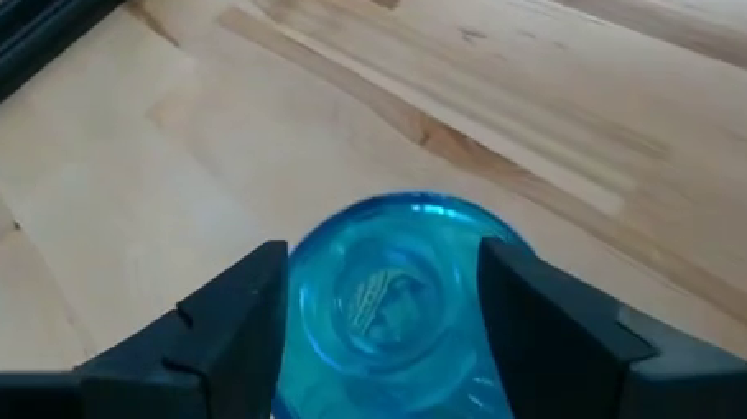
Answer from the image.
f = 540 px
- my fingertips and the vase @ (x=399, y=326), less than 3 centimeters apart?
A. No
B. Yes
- B
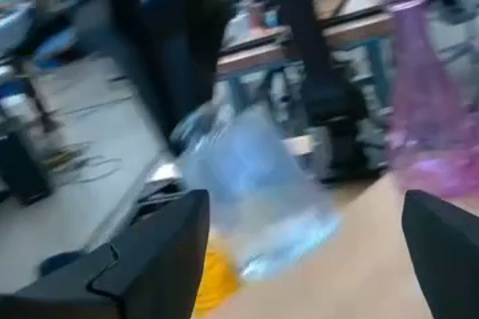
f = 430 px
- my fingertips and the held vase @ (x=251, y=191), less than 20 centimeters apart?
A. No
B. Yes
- B
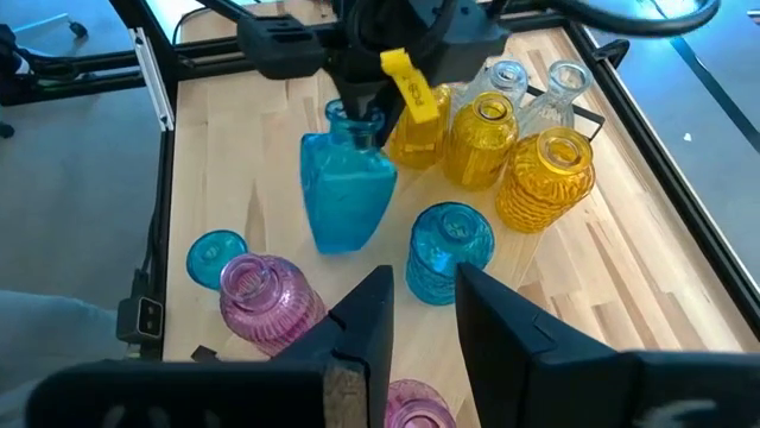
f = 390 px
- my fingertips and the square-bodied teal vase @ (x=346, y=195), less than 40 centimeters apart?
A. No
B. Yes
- B
